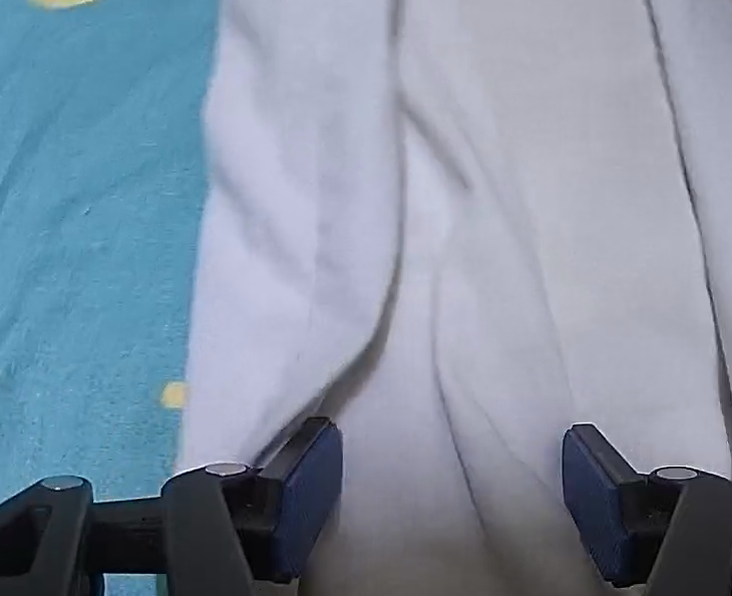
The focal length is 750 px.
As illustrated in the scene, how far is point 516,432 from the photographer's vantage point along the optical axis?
0.520ft

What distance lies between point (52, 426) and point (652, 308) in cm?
15.1

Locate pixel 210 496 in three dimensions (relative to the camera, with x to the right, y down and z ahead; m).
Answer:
(-0.021, 0.027, 0.098)

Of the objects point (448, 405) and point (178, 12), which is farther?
point (178, 12)

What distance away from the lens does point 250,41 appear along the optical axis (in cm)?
20.0

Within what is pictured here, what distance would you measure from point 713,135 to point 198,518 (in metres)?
0.17

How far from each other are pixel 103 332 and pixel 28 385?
0.98 inches

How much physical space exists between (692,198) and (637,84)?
4.0 centimetres

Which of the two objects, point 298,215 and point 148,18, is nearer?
point 298,215

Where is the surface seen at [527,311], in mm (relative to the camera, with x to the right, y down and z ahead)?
(36, 3, 164)

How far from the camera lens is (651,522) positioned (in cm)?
10.1

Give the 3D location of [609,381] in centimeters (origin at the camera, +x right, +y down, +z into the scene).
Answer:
(5.5, 2.0, 16.5)

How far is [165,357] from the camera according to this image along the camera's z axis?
18.1cm

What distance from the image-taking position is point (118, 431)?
0.17 meters

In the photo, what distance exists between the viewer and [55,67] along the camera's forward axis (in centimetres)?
21.5

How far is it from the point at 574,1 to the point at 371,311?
12.5cm

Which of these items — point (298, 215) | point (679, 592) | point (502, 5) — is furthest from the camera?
point (502, 5)

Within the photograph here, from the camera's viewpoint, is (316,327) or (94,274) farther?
(94,274)

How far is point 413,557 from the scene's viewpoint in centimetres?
15.7

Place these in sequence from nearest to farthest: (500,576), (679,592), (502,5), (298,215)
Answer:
1. (679,592)
2. (500,576)
3. (298,215)
4. (502,5)

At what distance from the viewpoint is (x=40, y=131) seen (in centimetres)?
20.7

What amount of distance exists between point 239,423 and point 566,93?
0.12 meters

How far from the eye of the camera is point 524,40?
0.679 ft
